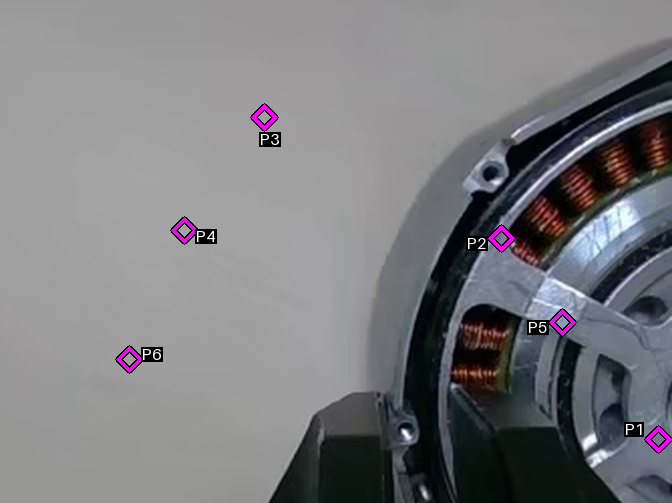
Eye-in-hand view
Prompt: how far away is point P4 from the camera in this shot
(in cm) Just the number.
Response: 12.2

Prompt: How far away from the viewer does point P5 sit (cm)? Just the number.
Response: 11.1

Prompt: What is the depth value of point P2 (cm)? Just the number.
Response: 11.1

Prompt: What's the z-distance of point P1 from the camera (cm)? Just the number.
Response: 11.1

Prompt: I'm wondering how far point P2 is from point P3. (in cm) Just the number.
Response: 4.1

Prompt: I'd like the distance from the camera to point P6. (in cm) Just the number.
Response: 11.9

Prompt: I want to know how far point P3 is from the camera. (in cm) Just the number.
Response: 12.5

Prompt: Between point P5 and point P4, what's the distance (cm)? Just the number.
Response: 5.7

